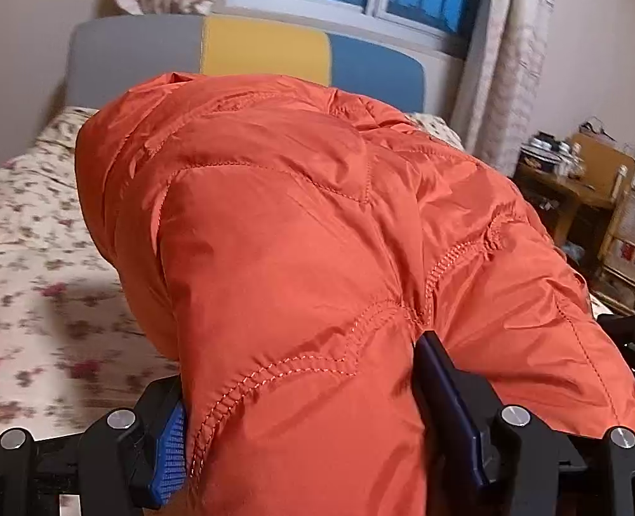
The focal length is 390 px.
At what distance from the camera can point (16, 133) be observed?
106.3 cm

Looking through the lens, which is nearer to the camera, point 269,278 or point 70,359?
point 269,278

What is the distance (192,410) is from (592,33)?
2.579 metres

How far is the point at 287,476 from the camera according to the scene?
7.2 centimetres

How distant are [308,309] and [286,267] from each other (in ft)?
0.041

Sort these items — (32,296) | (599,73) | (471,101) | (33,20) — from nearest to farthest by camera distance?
(32,296) → (33,20) → (471,101) → (599,73)

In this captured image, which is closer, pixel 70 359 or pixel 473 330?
pixel 473 330

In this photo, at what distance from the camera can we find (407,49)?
142.0cm

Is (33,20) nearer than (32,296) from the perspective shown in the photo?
No

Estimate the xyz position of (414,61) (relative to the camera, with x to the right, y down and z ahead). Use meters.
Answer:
(0.349, -0.702, 1.255)

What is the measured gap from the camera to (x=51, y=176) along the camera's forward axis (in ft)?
2.195

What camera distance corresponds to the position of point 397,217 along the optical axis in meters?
0.126

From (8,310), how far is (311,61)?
1.035m

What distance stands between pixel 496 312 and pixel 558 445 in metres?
0.063

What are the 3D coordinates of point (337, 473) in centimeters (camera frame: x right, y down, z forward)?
(0.4, 4.6, 7.4)

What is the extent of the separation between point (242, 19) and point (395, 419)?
1.211m

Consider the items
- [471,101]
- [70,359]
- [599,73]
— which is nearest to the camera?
[70,359]

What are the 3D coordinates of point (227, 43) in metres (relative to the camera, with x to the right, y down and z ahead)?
(-0.255, -0.598, 0.960)

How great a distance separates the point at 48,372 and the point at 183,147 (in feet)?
0.916

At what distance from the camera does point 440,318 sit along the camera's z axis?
11.7 centimetres

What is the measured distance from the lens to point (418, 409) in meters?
0.095

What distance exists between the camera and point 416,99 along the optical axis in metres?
1.263

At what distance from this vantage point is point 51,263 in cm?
39.8
